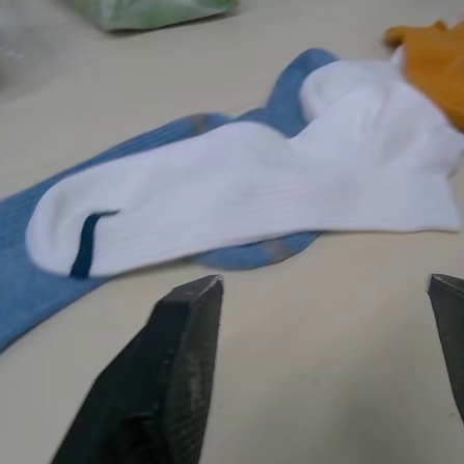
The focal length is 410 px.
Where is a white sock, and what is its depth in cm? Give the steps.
Pixel: (261, 187)
Edges: (51, 187), (463, 134)
Size in the image = √((463 − 51)² + (187 − 134)²) = 415 px
Real size ≈ 21.0 cm
Depth = focal length × real size / size in the image = 410 × 21.0 / 415 = 20.7 cm
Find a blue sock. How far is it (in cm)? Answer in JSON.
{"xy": [0, 280], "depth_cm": 16.1}
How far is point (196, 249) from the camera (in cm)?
16.9
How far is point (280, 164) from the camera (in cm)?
20.9
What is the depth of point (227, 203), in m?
0.18
